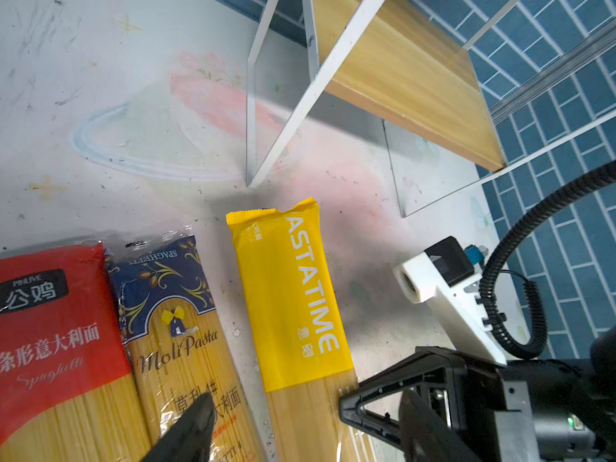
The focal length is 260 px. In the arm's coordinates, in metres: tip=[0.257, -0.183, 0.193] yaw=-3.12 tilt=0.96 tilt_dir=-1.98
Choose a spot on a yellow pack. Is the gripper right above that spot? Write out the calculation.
Yellow pack: at (300, 343)
Where the gripper would land: (207, 380)
Error right in the picture ≈ 0.055 m
Error up in the picture ≈ 0.025 m
Picture right, in the arm's axes = (cos(yaw), sin(yaw)) = (cos(-3.12), sin(-3.12)) = (-1.000, -0.022)
Picture up, in the arm's axes = (-sin(yaw), cos(yaw)) = (0.022, -1.000)
Move = error right × picture right + error up × picture up = 0.055 × (-1.000, -0.022) + 0.025 × (0.022, -1.000) = (-0.054, -0.026) m
New position = tip + move = (0.257, -0.183) + (-0.054, -0.026) = (0.203, -0.209) m
Distance to move = √((-0.054)² + (-0.026)²) = 0.060 m
Lined up (within 0.02 m)? 0.060 ≥ 0.02, so no
